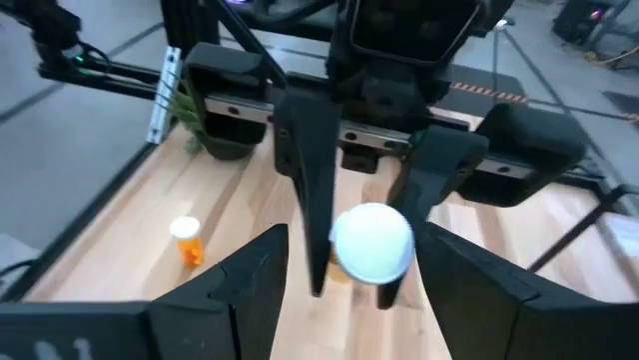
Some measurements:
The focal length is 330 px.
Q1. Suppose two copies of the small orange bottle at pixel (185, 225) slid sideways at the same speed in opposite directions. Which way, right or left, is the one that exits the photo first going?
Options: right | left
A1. left

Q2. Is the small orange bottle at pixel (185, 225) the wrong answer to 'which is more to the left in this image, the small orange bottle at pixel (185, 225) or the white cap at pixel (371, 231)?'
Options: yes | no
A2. no

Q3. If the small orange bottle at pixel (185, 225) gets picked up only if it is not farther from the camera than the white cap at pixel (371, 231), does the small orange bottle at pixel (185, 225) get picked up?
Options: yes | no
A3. no

